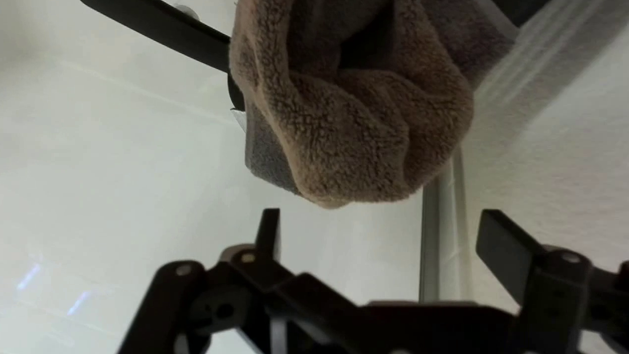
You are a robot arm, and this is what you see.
The estimated depth of the surface at 599,273 from the camera is 0.12 meters.
The estimated depth of the surface at 51,219 from the camera is 1.11 meters.
The estimated depth of the surface at 158,206 from the camera is 1.21 meters.
